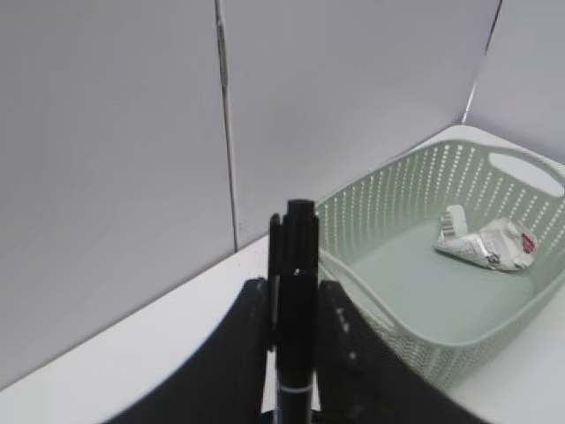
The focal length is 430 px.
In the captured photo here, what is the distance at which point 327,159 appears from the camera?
1.496ft

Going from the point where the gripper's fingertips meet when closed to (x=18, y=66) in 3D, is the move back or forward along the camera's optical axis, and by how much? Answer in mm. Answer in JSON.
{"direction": "forward", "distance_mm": 108}

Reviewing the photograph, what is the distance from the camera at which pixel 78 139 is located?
26.7 centimetres

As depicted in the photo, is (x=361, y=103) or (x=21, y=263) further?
(x=361, y=103)

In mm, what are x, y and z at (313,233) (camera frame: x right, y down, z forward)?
(8, 10, 114)

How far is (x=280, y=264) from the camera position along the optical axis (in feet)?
0.362

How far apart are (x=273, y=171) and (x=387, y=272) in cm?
14.2

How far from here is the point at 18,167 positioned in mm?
252

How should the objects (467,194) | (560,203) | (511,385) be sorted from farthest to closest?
1. (467,194)
2. (560,203)
3. (511,385)

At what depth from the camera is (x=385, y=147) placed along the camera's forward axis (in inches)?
20.90

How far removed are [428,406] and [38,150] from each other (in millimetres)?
257

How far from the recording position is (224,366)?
7.7cm

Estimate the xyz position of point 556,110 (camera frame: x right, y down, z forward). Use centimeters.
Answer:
(33.8, -10.6, 54.1)

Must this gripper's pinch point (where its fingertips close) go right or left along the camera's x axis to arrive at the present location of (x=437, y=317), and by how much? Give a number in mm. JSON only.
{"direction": "right", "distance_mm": 127}

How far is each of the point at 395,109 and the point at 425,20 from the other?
0.319 feet

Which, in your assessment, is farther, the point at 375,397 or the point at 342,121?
the point at 342,121

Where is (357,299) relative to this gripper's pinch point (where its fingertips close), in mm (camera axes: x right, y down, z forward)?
(48, 33, 172)

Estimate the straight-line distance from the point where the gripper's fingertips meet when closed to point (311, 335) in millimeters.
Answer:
11

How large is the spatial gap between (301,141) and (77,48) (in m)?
0.218

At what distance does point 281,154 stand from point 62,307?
0.216 metres

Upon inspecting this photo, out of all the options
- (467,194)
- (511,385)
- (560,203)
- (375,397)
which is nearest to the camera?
(375,397)

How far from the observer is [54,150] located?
0.261 meters

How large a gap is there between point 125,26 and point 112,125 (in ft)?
0.201

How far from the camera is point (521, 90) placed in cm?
56.6

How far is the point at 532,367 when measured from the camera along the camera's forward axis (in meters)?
0.328

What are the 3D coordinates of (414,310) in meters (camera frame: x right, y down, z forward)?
(0.113, 0.097, 0.373)

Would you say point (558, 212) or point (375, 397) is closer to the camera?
point (375, 397)
